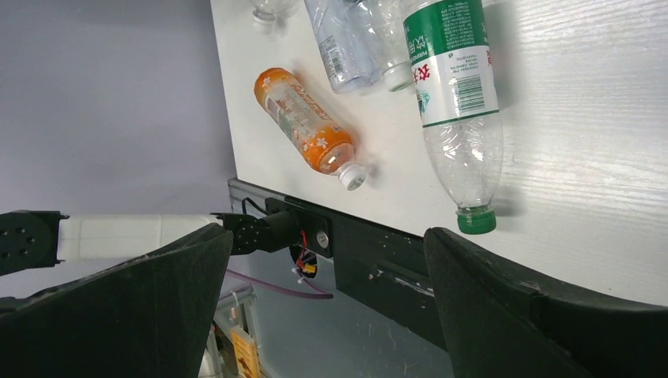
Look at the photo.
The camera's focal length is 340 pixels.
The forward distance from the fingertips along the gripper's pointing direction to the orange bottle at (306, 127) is 25.4 centimetres.
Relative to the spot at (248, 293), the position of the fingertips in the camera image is higher.
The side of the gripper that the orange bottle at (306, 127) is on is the left.
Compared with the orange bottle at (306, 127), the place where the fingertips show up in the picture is lower.
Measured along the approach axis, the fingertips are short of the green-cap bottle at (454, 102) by 13.9 centimetres.
